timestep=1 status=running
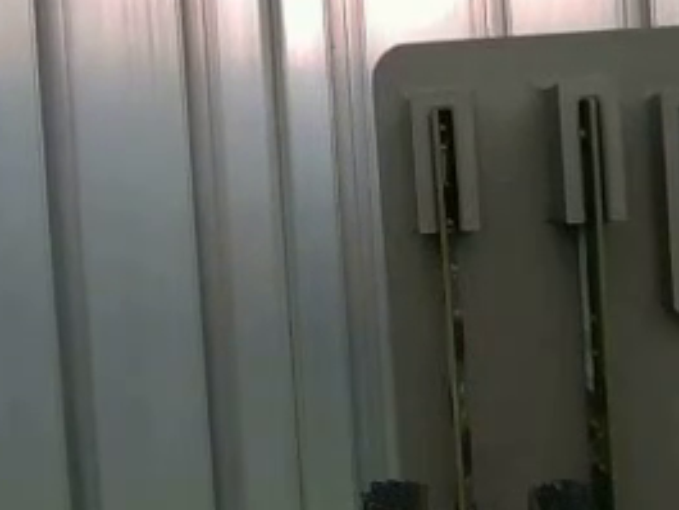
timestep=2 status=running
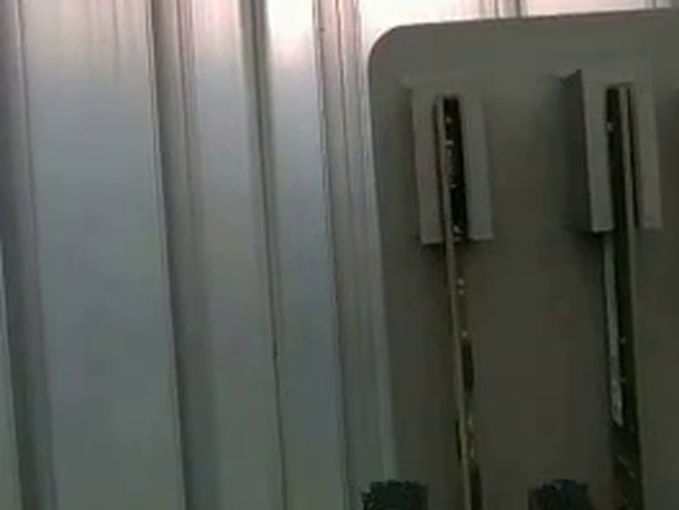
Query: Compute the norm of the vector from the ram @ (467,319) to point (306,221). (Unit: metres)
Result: Taking depth into account, the ram @ (467,319) and point (306,221) are 0.05 m apart.
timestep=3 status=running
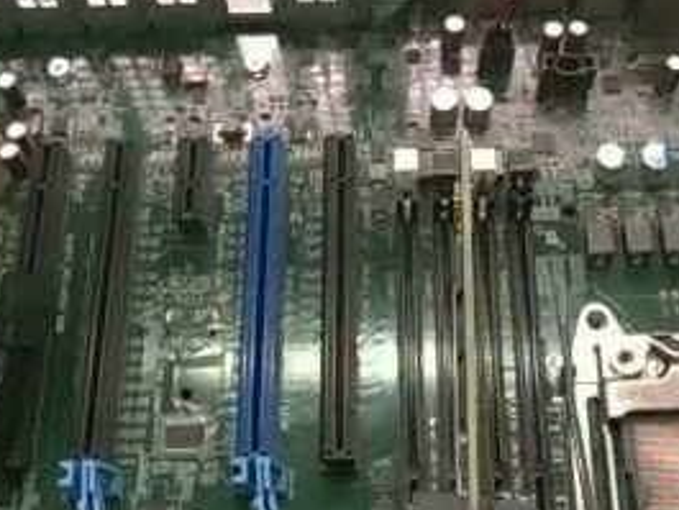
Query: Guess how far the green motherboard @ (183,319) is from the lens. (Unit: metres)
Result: The camera sees the green motherboard @ (183,319) at a depth of 0.27 m.
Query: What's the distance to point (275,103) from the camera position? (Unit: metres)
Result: Relative to the camera, point (275,103) sits at a depth of 0.30 m.
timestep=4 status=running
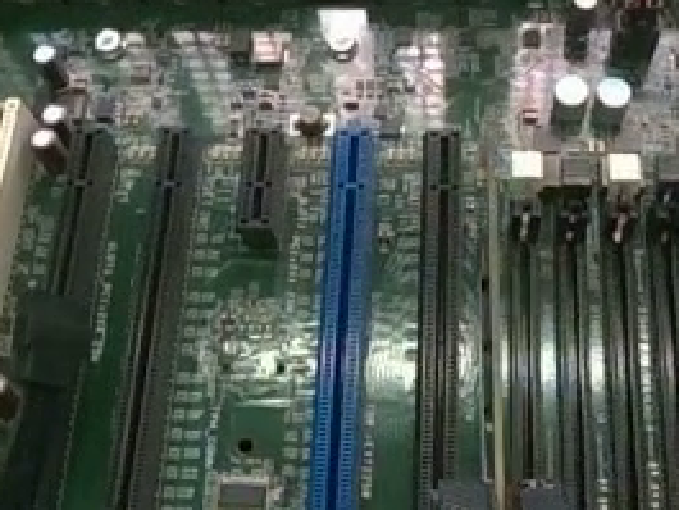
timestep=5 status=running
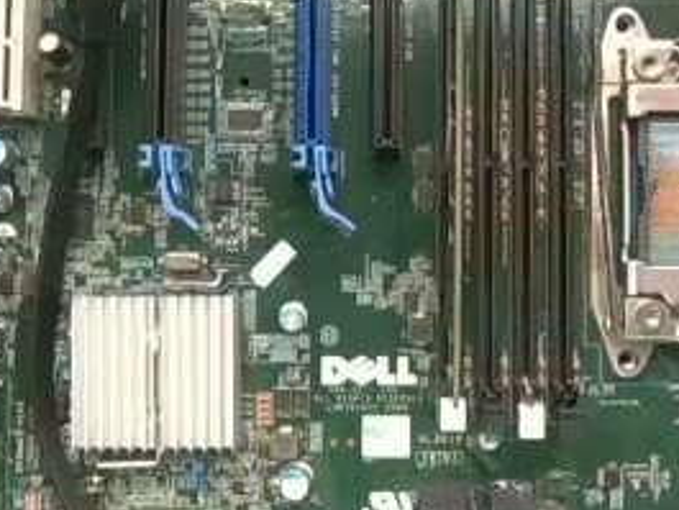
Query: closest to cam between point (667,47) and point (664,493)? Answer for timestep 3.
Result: Comparing point (667,47) and point (664,493), the smaller distance from the camera belongs to point (664,493).
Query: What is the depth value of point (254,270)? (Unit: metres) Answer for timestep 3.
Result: The z-distance from the camera to point (254,270) is 0.27 m.
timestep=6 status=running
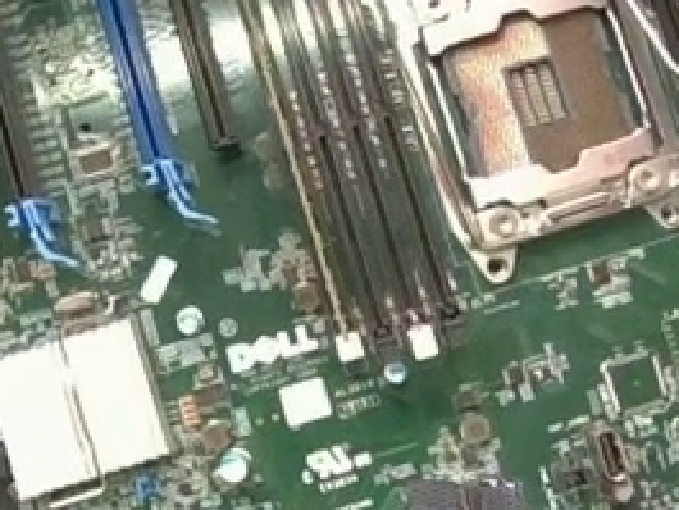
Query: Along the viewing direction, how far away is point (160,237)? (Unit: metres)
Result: Point (160,237) appears at a camera distance of 0.31 m.
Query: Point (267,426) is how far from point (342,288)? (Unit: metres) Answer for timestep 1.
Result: Going straight from point (342,288) to point (267,426) covers 0.04 m.
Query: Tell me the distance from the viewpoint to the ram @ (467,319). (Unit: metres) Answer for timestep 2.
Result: The ram @ (467,319) has a depth from the camera of 0.23 m.
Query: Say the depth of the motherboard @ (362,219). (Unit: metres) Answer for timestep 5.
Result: The camera sees the motherboard @ (362,219) at a depth of 0.28 m.
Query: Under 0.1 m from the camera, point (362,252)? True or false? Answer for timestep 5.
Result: false
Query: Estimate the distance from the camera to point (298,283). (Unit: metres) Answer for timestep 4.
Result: Looking through the camera, point (298,283) is about 0.23 m away.
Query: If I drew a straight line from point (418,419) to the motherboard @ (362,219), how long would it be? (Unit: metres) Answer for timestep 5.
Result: The distance separating point (418,419) and the motherboard @ (362,219) is roughly 0.06 m.
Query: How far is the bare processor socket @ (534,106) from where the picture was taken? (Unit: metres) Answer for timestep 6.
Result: The distance from the camera to the bare processor socket @ (534,106) is 0.31 m.
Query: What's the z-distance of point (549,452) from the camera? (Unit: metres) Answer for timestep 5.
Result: The camera depth at point (549,452) is 0.28 m.
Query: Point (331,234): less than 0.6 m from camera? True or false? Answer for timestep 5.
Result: true
